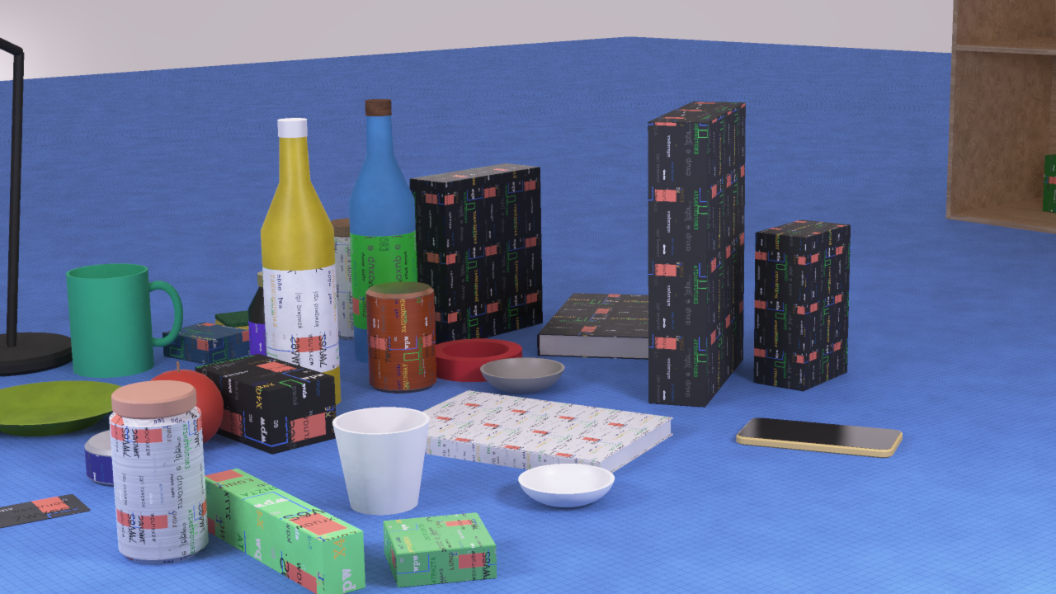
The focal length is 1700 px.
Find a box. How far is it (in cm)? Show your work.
Location: (801, 304)
Edges: (801, 390), (802, 220)
Size in pixels = sqrt((802 - 801)^2 + (390 - 220)^2) = 170 px
True size ≈ 18.5 cm
Depth = focal length * true size / size in pixels = 1700 * 18.5 / 170 = 185.0 cm
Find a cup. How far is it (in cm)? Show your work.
Location: (382, 457)
Edges: (341, 460), (423, 460)
Size in pixels = 423 - 341 = 82 px
True size ≈ 7.0 cm
Depth = focal length * true size / size in pixels = 1700 * 7.0 / 82 = 145.1 cm
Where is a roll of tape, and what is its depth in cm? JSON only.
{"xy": [471, 357], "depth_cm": 197.1}
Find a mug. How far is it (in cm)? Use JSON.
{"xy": [115, 319], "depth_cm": 192.0}
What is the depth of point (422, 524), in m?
1.351
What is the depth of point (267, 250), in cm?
175.6
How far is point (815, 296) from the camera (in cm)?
181.7
